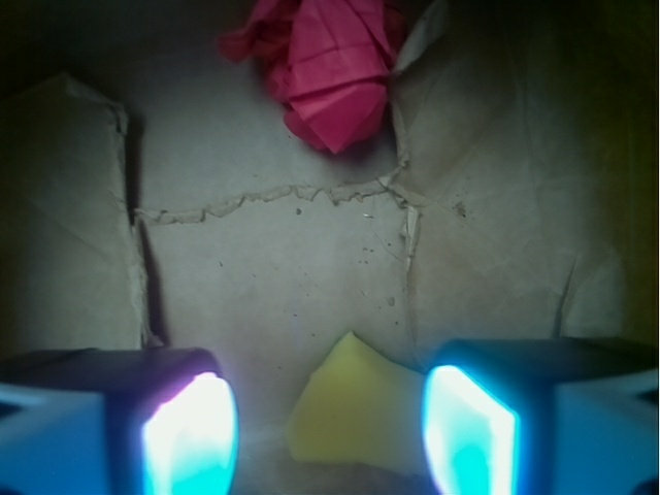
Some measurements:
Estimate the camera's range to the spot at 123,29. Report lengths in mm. Estimated at 128 millimetres.
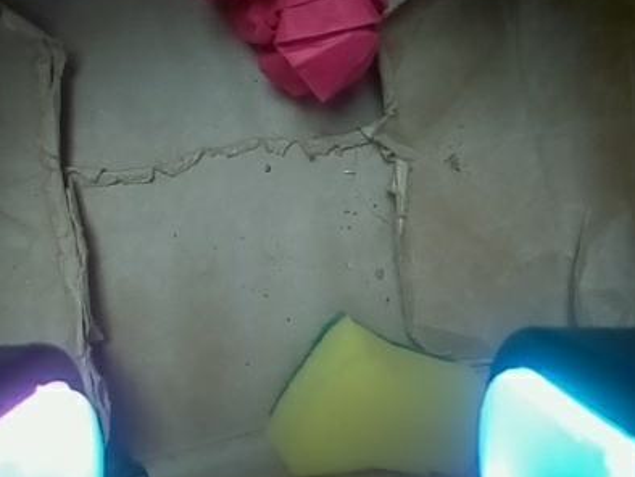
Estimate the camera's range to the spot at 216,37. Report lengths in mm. Estimated at 171 millimetres.
